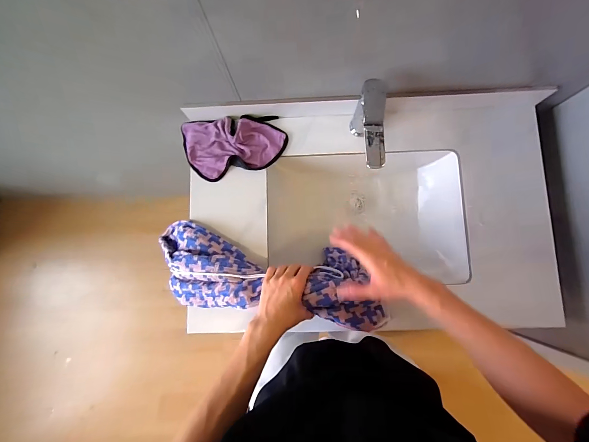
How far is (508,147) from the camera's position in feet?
2.068

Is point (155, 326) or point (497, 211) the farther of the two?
point (155, 326)

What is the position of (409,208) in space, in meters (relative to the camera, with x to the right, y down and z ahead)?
(0.299, -0.032, 0.741)

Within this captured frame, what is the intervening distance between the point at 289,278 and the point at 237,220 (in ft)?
0.665

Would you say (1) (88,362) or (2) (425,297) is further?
(1) (88,362)

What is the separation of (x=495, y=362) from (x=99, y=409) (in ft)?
6.401

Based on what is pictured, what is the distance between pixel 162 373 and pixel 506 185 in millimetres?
2084

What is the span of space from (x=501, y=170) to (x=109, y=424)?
85.15 inches

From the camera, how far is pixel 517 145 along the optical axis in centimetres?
62.6

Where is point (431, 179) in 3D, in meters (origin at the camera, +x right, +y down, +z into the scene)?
(0.319, -0.096, 0.664)

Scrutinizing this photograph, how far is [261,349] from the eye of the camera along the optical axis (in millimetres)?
446

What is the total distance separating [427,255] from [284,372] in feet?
1.378

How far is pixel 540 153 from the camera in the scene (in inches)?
24.36

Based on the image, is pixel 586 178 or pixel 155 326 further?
pixel 155 326

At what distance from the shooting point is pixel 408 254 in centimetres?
73.3

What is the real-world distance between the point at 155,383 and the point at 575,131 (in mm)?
2262

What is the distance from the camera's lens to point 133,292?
5.944 feet

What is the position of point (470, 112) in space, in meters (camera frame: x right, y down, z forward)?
(0.393, -0.242, 0.635)

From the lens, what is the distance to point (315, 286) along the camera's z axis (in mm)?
533

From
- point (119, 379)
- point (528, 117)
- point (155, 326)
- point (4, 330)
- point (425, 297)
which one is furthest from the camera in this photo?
point (155, 326)

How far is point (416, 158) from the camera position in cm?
71.8

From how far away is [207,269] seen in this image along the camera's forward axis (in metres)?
0.574

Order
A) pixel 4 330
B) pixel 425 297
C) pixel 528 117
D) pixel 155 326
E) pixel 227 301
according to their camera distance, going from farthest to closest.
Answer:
1. pixel 155 326
2. pixel 4 330
3. pixel 528 117
4. pixel 227 301
5. pixel 425 297
